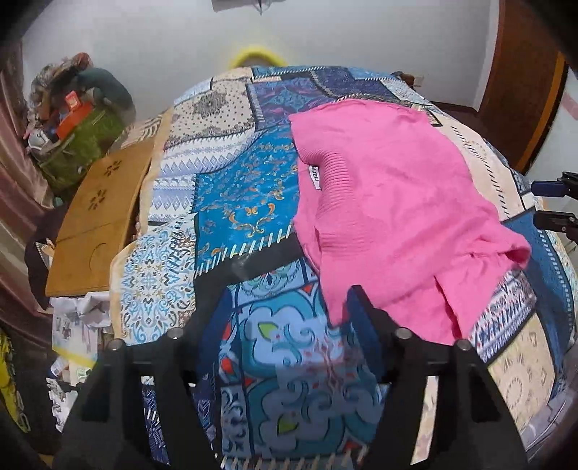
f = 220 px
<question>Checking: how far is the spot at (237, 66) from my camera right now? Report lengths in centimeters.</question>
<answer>105.8 cm</answer>
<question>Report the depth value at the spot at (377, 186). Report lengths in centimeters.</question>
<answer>21.9 cm</answer>
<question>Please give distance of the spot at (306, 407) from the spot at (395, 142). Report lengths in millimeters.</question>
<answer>303 mm</answer>
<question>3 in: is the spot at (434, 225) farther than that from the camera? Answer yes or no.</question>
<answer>yes</answer>
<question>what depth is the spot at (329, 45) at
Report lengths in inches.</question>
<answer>40.1 in</answer>
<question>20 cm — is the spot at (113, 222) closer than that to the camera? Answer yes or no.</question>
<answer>no</answer>
